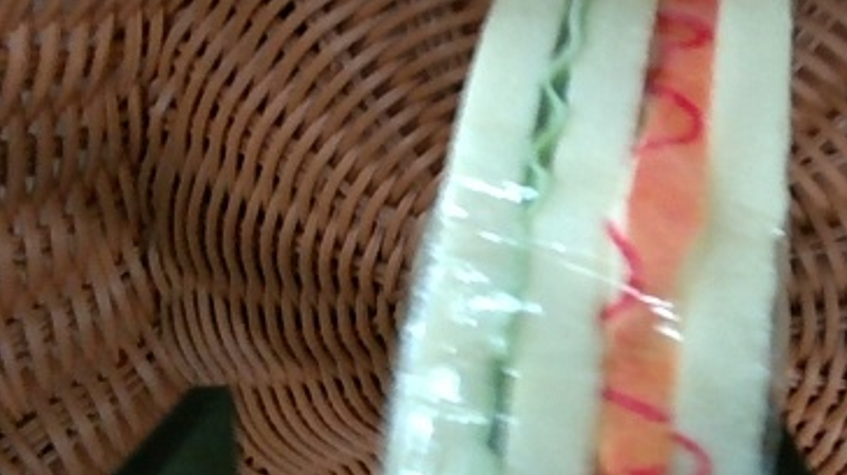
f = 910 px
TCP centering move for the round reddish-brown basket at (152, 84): left 8 cm, then up 5 cm
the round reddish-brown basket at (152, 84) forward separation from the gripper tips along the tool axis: 5 cm
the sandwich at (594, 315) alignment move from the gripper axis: right 2 cm, then up 3 cm
